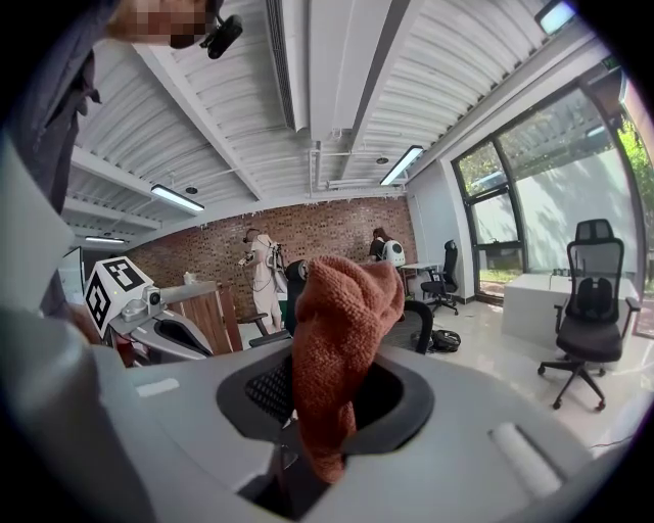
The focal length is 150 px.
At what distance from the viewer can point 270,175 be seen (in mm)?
2632

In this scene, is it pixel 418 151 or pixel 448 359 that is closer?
pixel 448 359

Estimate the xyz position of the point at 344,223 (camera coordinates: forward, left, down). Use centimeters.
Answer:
(329.2, -36.3, -90.1)

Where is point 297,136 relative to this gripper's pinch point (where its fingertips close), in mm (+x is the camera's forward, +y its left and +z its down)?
(1637, 411, -1817)

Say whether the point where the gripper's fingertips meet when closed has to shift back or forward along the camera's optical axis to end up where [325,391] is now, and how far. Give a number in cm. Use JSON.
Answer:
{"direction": "back", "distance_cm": 4.3}

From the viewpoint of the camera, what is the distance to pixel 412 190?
3.15 m

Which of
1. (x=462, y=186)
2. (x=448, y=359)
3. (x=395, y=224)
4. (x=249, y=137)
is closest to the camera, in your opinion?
(x=448, y=359)

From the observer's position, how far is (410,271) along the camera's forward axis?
3.15 meters

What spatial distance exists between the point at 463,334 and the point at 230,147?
381.2 centimetres

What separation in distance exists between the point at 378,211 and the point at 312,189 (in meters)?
1.58

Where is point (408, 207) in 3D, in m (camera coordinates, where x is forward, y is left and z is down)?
(3.427, -1.969, -1.394)

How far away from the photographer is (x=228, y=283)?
1.25 m

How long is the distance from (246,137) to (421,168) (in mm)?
3135

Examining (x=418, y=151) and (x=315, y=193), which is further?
(x=315, y=193)

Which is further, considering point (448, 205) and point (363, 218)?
point (363, 218)

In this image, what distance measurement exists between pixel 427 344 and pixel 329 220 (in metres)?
3.11

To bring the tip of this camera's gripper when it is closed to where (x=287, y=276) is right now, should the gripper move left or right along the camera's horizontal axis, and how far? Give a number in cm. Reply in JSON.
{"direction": "left", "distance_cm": 35.6}

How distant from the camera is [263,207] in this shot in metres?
3.16

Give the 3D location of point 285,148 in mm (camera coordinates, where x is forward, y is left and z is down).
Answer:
(1950, 638, -1737)

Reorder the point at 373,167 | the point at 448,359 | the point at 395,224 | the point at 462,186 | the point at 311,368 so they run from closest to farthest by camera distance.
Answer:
the point at 311,368 < the point at 448,359 < the point at 462,186 < the point at 373,167 < the point at 395,224

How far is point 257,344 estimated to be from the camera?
0.74m

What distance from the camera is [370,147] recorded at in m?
2.20

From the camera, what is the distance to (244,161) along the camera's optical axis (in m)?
2.01

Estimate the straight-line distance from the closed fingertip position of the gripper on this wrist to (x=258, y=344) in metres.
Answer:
0.83

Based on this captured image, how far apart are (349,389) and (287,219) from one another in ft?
11.20

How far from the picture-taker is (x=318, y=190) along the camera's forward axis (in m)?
3.16

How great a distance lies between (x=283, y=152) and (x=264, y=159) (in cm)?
34.9
